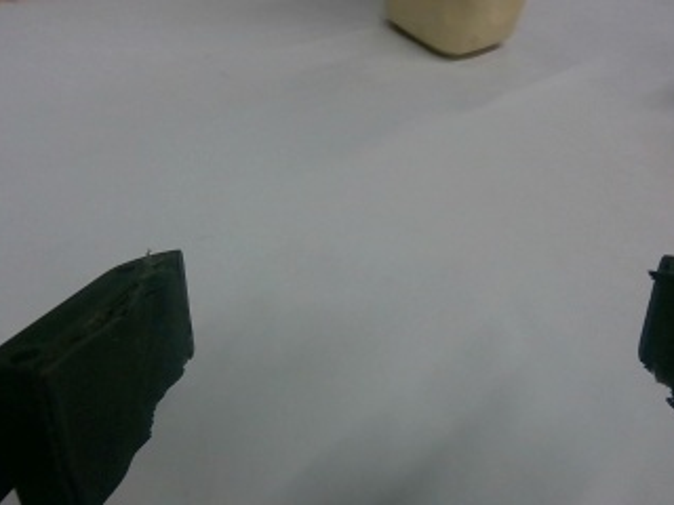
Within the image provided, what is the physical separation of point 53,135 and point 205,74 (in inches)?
3.48

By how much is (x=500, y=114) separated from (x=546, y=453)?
0.206 m

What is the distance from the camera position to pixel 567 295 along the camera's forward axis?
0.620 ft

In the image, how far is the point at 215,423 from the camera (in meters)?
0.143

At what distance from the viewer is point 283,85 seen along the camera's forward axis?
27.3 centimetres

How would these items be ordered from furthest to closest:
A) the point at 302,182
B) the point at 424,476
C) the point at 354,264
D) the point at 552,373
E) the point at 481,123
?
the point at 481,123
the point at 302,182
the point at 354,264
the point at 552,373
the point at 424,476

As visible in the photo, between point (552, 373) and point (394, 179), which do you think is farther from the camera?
point (394, 179)

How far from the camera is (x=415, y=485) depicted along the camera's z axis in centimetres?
13.5

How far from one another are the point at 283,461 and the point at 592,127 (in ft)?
0.893

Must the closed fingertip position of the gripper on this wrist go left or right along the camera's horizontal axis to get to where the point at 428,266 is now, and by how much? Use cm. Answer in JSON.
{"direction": "right", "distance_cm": 2.1}

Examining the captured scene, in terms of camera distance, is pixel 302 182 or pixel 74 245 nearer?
pixel 74 245

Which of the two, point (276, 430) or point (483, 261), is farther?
point (483, 261)

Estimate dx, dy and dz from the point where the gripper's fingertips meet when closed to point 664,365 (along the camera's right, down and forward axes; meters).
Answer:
(0.039, 0.012, -0.037)

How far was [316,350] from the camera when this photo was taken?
162 millimetres

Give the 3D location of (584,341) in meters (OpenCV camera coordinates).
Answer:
(0.099, 0.036, 0.174)

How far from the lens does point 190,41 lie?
296mm

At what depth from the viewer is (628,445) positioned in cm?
14.9

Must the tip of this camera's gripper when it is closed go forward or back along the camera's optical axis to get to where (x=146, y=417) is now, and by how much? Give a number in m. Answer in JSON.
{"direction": "back", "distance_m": 0.038}

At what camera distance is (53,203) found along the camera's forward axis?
0.195 m

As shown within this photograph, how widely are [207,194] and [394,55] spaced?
18.2 cm

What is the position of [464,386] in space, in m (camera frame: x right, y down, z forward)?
(0.045, 0.047, 0.158)

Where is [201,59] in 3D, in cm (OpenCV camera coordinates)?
(-8.1, -11.6, 28.2)

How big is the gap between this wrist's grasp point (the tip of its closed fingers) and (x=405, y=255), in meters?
0.084

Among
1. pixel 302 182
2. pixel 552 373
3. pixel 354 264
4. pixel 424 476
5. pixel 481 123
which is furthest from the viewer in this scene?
pixel 481 123

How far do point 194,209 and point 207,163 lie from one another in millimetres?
31

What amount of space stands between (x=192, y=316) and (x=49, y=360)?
0.362 feet

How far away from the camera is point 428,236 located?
0.668 ft
